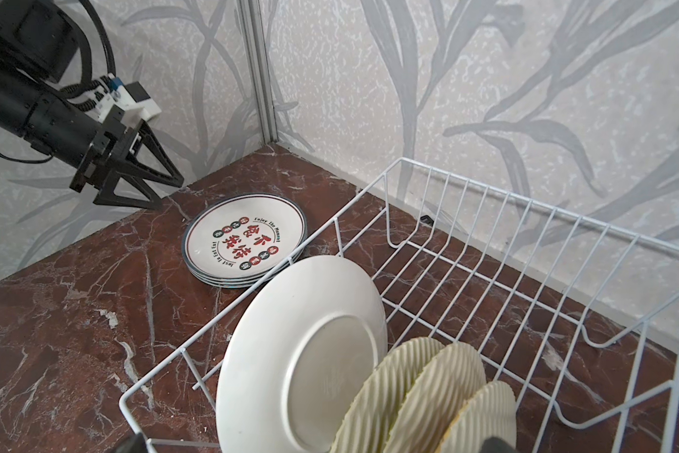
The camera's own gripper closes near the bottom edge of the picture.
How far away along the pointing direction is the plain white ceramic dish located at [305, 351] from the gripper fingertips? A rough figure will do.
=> 14 centimetres ahead.
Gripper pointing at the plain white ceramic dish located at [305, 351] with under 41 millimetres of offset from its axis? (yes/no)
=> No
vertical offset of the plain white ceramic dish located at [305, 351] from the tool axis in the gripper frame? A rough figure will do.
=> Move 9 centimetres down.
